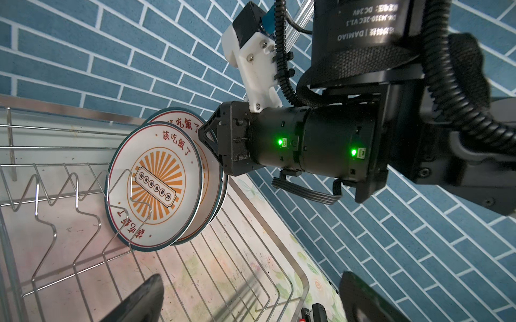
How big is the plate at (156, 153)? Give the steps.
Actual span: about 18.0 cm
Opposite edges: (154, 122), (154, 250)
Apparent span = 250 - 122 = 128 px
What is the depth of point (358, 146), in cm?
12.0
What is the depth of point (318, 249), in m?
0.65
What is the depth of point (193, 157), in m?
0.26
